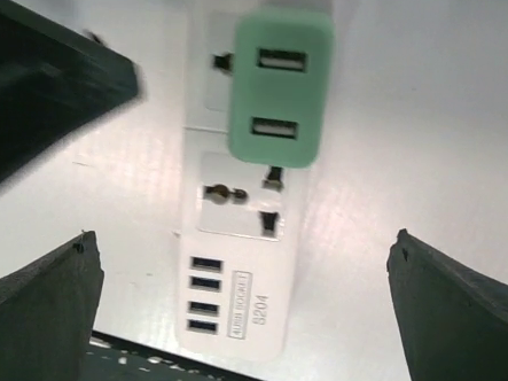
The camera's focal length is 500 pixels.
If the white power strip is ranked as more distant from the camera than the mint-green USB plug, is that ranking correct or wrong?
correct
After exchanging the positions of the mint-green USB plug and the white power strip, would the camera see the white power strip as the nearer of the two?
yes
